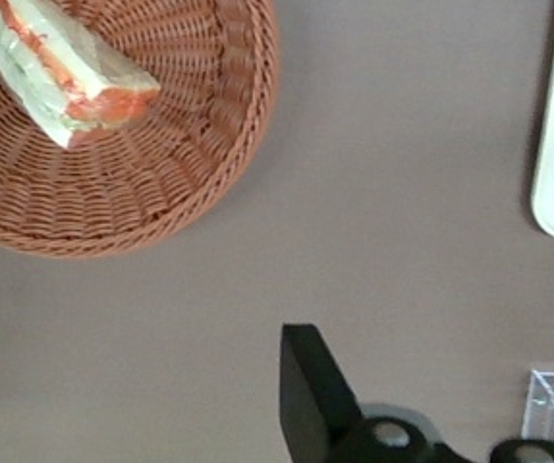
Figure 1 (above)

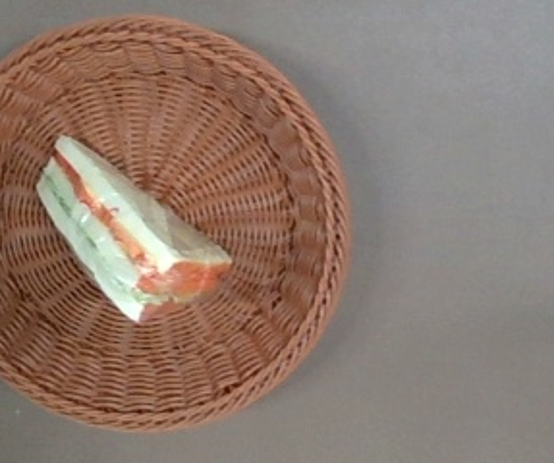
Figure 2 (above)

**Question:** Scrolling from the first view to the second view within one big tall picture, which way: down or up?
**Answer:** up

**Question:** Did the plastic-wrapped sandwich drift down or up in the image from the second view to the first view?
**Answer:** up

